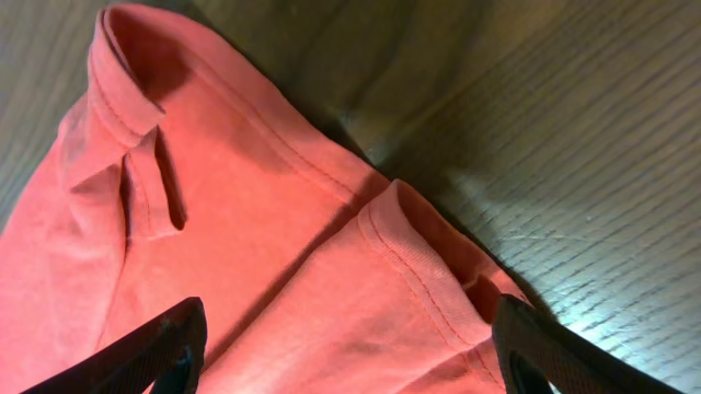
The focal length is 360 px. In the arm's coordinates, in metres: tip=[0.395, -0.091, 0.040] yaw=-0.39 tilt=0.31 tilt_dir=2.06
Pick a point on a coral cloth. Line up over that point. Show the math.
Coral cloth: pixel (195, 197)
Going straight down, the gripper lands at: (372, 267)
Error right in the picture ≈ -0.083 m
Error up in the picture ≈ 0.019 m
Picture right, in the arm's axes = (cos(yaw), sin(yaw)) = (cos(-0.39), sin(-0.39)) = (0.925, -0.380)
Picture up, in the arm's axes = (-sin(yaw), cos(yaw)) = (0.380, 0.925)
Move = error right * picture right + error up * picture up = -0.083 * (0.925, -0.380) + 0.019 * (0.380, 0.925) = (-0.070, 0.049) m
Target = tip + move = (0.395, -0.091) + (-0.070, 0.049) = (0.325, -0.042) m
Length of the move = sqrt((-0.070)^2 + 0.049^2) = 0.085 m
Lined up to begin with (within 0.02 m)? 0.085 >= 0.02, so no
